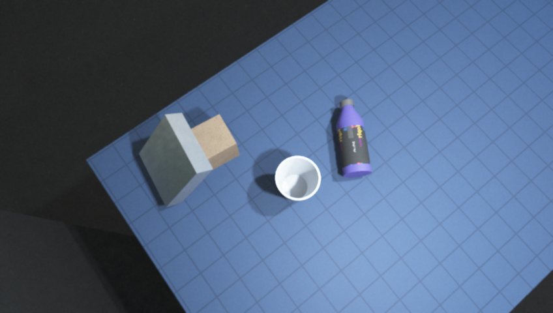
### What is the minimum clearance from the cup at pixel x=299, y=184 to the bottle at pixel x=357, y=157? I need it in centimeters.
Roughly 6.7 centimeters

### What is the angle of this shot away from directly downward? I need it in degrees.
Roughly 16 deg

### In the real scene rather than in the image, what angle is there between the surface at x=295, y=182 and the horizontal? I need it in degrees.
Roughly 0 deg

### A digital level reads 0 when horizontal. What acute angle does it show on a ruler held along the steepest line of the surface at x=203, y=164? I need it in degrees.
Roughly 42 deg

